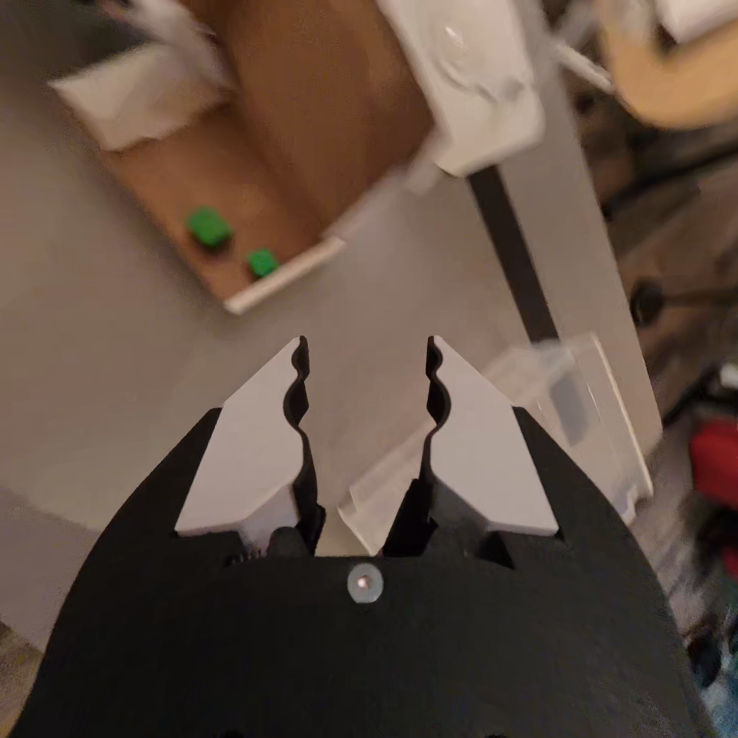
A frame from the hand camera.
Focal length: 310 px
Query: Find the distance between the spot at 665,212 and the camera. I need it in cm.
Result: 164
Query: Roughly how far is the spot at 13,131 from the spot at 694,62 in the actual scene in cm?
Result: 45
Query: Please determine whether the spot at 694,62 is closer to the camera than the spot at 208,163.
Result: Yes
Query: How far off is the spot at 13,131 from whoever took this picture in cm?
Result: 22
Query: how far away is the spot at 626,87 from the spot at 208,163
I need it in cm.
Result: 31
Query: distance camera the spot at 626,87
I need it in cm.
Result: 21
Query: In this image, is the spot at 353,217 over 15 centimetres away from the camera?
Result: Yes
Query: Tell me how far into the scene the spot at 170,305 sits, measured from the camera. I need it in cm.
Result: 26
